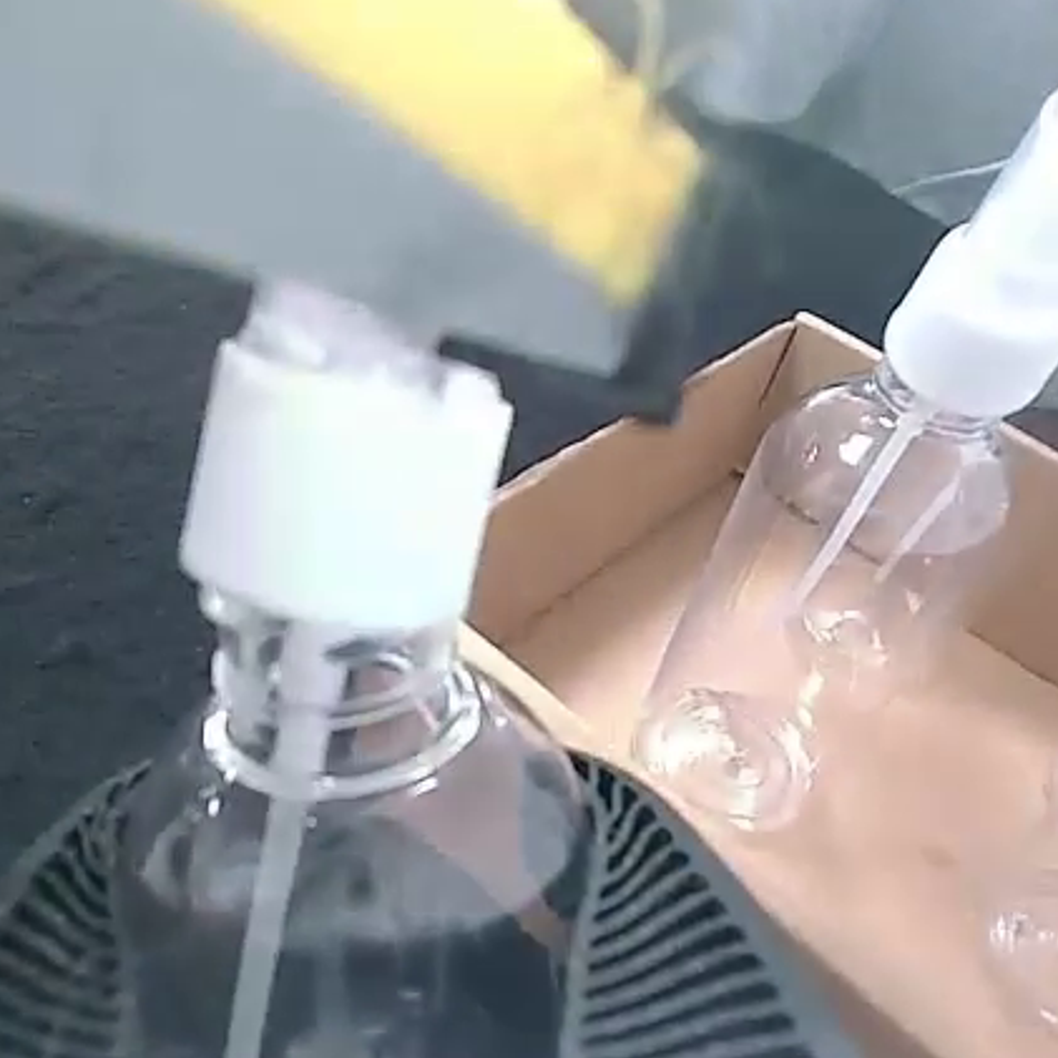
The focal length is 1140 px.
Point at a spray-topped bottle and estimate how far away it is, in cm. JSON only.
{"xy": [870, 503], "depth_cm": 17.4}
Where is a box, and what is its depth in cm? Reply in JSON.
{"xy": [601, 534], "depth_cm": 26.9}
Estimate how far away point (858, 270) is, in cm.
38.0
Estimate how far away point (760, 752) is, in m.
0.229
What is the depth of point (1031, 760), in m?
0.254
